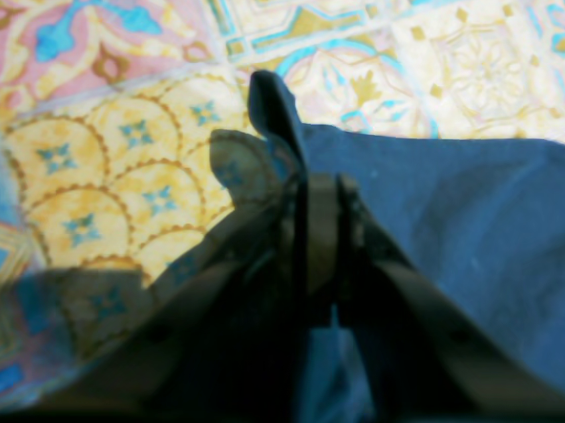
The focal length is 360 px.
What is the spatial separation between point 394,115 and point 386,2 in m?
0.064

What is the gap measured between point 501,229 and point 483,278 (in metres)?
0.025

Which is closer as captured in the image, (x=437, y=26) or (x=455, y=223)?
(x=455, y=223)

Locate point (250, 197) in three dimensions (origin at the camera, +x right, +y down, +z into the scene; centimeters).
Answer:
(-1.3, -0.6, 15.5)

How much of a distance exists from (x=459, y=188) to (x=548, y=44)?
12.6 centimetres

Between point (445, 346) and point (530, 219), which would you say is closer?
point (445, 346)

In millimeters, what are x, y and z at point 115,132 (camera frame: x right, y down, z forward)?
(-66, -32, 152)

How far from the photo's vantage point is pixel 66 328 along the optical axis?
13.5 centimetres

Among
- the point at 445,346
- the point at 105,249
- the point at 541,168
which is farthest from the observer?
the point at 541,168

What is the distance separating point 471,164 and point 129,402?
0.543 ft

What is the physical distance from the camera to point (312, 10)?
17.9 cm

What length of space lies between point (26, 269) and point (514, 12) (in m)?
0.275

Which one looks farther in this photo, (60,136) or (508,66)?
(508,66)

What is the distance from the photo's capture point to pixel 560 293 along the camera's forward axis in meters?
0.158

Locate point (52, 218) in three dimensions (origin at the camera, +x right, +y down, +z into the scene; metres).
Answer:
(-0.084, 0.003, 0.142)

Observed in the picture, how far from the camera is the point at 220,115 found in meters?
0.160

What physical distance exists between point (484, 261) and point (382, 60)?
110 mm

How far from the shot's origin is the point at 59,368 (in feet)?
0.432

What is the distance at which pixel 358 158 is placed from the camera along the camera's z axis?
155 mm

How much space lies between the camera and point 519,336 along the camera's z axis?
0.497 feet

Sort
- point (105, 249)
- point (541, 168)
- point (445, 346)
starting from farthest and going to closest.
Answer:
point (541, 168) → point (105, 249) → point (445, 346)

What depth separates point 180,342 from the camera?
63 mm

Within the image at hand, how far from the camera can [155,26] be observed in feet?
0.535
